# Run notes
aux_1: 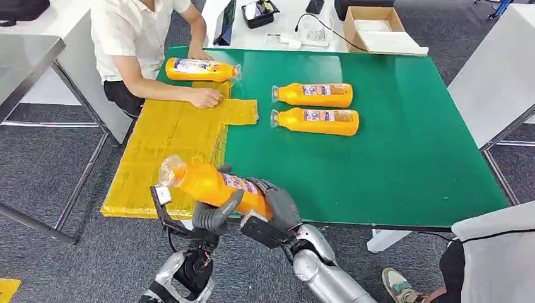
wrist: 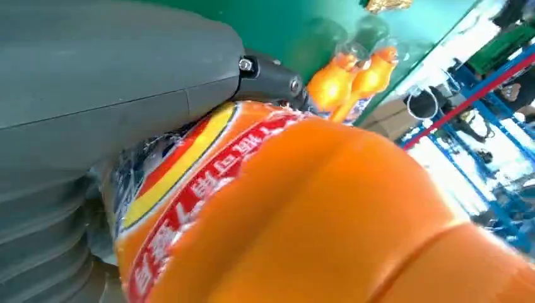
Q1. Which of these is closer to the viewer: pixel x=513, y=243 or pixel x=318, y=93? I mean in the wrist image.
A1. Pixel x=318, y=93

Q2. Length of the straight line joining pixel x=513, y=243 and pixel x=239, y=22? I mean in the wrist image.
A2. 306.6 cm

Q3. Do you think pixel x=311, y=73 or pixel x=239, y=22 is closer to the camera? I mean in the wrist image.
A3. Pixel x=239, y=22

